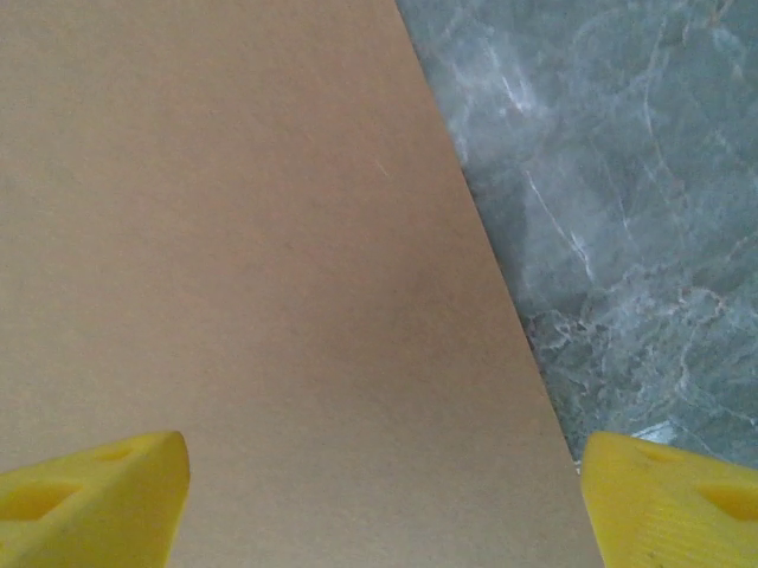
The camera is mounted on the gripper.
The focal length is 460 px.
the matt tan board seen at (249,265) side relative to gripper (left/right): Left.
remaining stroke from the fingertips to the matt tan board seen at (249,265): 1.9 in.
